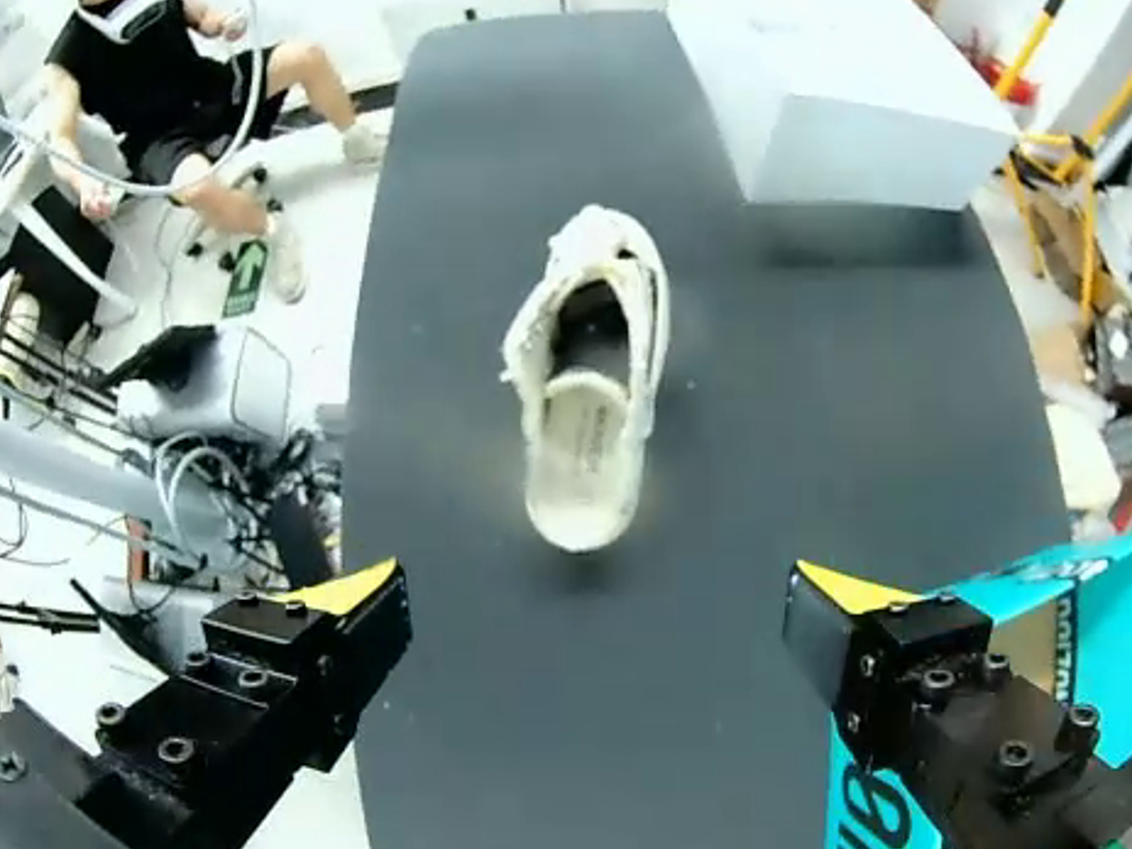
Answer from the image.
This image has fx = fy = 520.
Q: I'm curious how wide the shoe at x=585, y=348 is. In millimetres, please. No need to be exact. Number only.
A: 95
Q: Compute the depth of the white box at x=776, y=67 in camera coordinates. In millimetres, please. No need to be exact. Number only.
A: 342
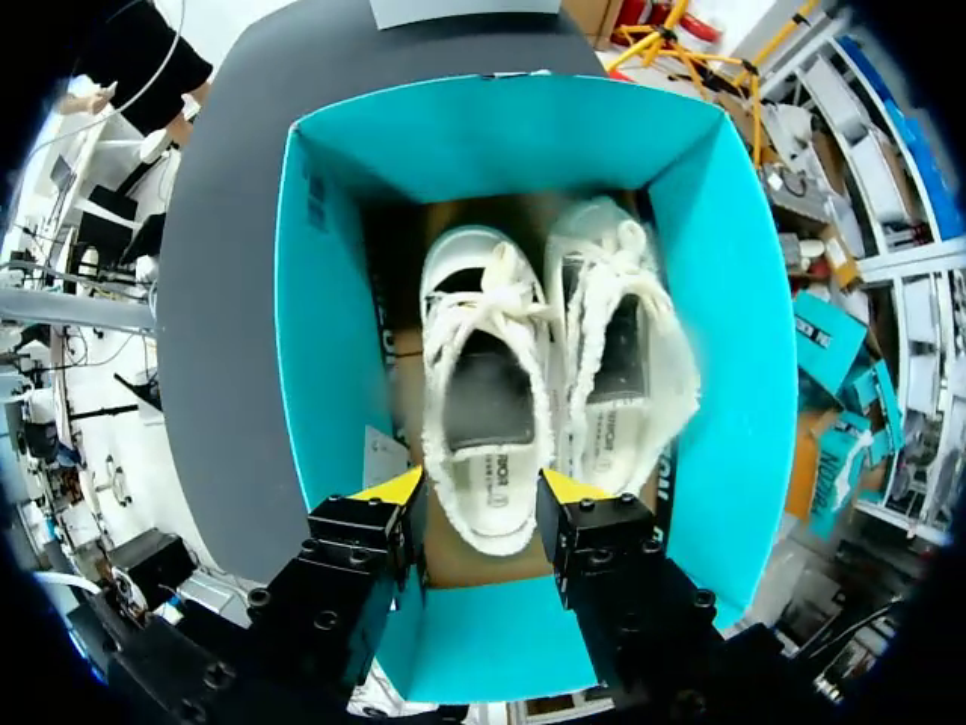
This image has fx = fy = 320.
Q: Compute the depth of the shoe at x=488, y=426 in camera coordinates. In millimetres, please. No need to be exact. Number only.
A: 198
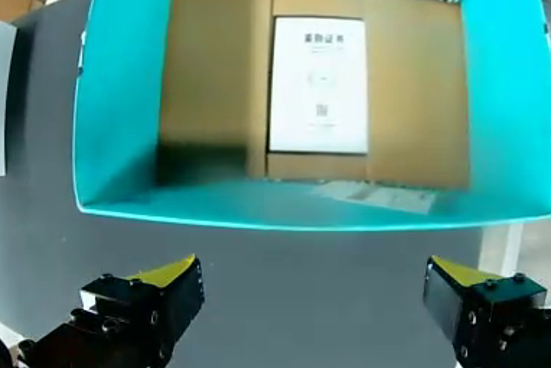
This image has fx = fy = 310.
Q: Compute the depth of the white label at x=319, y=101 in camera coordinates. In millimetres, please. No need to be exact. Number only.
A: 346
